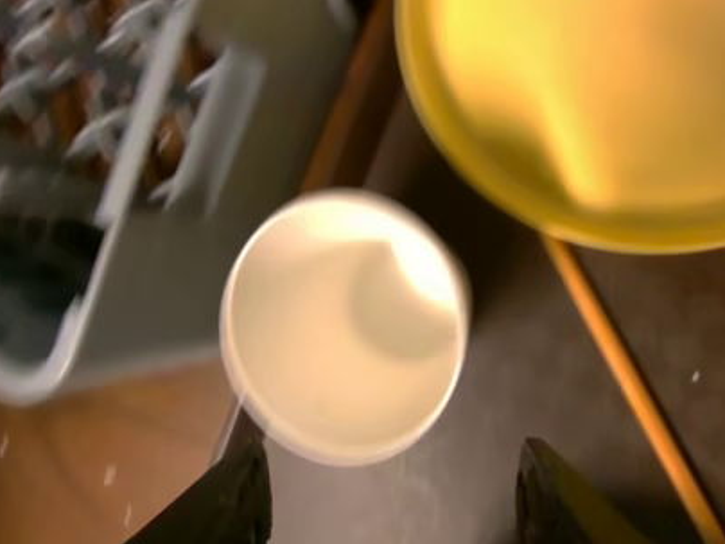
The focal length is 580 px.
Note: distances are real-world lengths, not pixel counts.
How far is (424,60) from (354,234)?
8.4 centimetres

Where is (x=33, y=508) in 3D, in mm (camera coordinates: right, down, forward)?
(-179, 129, 322)

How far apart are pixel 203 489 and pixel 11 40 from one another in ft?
0.970

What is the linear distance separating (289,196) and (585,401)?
0.151 meters

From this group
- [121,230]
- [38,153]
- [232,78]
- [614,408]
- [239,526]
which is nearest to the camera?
[239,526]

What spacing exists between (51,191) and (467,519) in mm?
213

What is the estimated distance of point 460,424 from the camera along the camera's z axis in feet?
0.806

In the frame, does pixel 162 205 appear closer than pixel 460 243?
Yes

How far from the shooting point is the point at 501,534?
0.794 ft

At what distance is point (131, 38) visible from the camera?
268 millimetres

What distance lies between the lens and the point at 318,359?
0.629 feet

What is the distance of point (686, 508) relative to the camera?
218 mm

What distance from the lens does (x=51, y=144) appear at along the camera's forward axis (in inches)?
11.22

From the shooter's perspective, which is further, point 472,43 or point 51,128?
point 51,128

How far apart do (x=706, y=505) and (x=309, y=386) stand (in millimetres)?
160

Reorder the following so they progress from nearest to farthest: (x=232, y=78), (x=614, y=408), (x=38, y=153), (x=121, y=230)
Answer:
(x=121, y=230), (x=232, y=78), (x=614, y=408), (x=38, y=153)

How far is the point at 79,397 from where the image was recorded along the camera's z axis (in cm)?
30.9

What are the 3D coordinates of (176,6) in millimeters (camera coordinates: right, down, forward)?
(-52, -75, 167)

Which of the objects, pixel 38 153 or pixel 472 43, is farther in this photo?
pixel 38 153

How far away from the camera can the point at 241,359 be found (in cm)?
18.3

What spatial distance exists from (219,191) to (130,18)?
0.353ft

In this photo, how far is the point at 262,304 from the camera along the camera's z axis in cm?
18.7

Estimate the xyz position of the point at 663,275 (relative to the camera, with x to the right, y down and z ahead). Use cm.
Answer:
(11.6, 0.1, 21.9)
